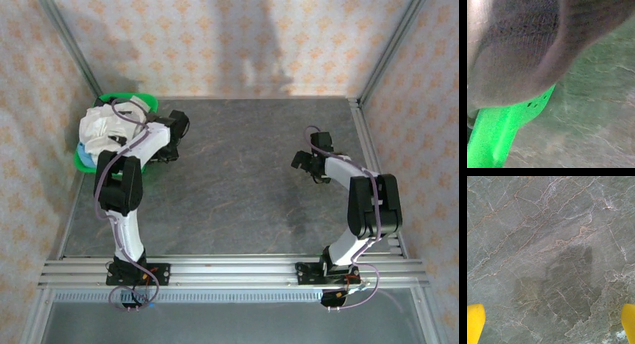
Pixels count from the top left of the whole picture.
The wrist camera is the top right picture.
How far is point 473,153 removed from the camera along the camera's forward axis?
3.27 inches

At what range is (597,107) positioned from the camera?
162 mm

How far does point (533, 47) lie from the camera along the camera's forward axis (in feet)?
0.244

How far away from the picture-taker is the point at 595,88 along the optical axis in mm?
162

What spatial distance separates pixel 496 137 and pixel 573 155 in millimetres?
102

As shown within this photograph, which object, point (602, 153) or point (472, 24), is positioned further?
point (602, 153)

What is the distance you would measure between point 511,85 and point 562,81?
0.102 metres

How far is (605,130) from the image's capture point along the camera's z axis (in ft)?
0.520

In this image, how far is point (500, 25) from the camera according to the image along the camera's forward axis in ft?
0.247

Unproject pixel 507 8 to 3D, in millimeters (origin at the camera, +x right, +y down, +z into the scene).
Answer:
(-13, -23, 75)

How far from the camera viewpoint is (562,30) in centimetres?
7.3

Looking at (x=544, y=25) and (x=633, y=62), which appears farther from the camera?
(x=633, y=62)

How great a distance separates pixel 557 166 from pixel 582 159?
22 millimetres

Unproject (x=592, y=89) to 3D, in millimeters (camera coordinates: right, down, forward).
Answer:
(29, 4, 163)

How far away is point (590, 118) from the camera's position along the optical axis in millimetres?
164

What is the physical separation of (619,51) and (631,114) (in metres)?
0.042
